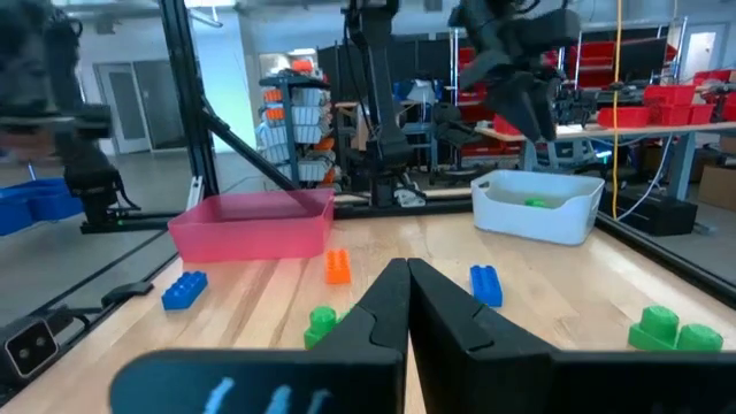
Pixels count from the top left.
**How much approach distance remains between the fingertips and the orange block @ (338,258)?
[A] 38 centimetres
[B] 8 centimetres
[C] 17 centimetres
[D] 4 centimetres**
[A]

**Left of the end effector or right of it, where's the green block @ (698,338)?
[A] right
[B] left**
[A]

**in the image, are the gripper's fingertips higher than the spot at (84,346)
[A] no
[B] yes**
[B]

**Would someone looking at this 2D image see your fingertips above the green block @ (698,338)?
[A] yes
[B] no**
[A]

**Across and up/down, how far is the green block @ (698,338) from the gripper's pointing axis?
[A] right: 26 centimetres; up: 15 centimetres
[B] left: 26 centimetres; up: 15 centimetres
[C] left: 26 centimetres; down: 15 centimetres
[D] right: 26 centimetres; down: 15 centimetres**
[D]

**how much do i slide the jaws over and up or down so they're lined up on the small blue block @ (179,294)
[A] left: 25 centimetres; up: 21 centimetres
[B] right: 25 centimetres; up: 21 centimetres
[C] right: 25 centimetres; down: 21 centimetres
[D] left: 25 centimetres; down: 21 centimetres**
[D]

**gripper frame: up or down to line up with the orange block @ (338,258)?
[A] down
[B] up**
[A]

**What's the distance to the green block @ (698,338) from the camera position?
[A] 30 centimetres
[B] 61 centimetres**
[A]

